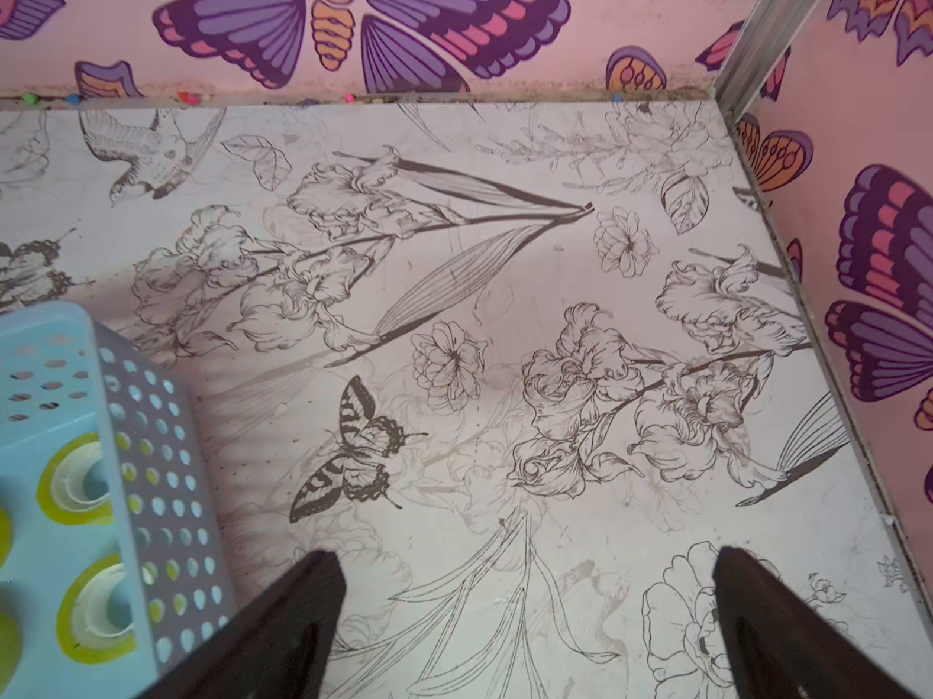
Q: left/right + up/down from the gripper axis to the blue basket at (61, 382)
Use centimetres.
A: You'd move 26.7 centimetres left and 2.9 centimetres down.
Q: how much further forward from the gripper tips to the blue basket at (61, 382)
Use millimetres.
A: 130 millimetres ahead.
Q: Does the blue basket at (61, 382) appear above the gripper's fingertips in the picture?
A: Yes.
